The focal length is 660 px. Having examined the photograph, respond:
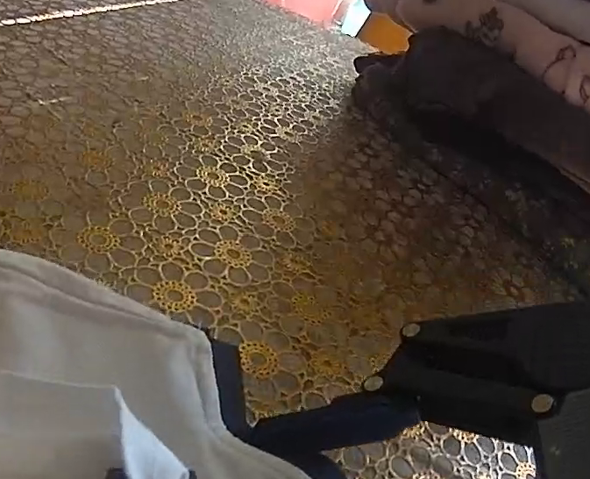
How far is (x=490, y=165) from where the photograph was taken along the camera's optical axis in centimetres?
47.2

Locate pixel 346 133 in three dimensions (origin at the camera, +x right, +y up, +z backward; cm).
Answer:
(3.5, 6.9, -42.7)

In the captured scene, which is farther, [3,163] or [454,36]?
[454,36]

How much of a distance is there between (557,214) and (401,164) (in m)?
0.13

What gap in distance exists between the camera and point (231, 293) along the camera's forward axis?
26.1 cm

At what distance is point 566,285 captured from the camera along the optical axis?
425mm

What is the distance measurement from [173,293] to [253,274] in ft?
0.14

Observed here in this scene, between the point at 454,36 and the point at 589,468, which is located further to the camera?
the point at 454,36

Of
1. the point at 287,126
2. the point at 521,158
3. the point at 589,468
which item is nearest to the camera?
the point at 589,468

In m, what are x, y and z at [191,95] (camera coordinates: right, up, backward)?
(-0.059, 0.086, -0.381)

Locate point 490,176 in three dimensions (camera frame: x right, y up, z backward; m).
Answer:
(0.142, 0.047, -0.460)

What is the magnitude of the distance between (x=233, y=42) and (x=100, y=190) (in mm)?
244

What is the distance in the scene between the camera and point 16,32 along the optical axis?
0.37 metres

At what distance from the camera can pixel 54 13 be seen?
41.3cm

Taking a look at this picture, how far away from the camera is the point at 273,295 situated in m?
0.27

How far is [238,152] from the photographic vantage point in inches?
13.89

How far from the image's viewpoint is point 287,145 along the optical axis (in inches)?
14.96

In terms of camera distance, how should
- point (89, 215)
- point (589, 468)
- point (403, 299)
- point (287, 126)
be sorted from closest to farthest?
point (589, 468) < point (89, 215) < point (403, 299) < point (287, 126)

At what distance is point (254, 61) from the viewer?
0.46 metres

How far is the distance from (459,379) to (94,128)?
0.675 feet

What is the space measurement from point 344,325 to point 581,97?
28.9cm

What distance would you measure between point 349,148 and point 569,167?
18.6cm
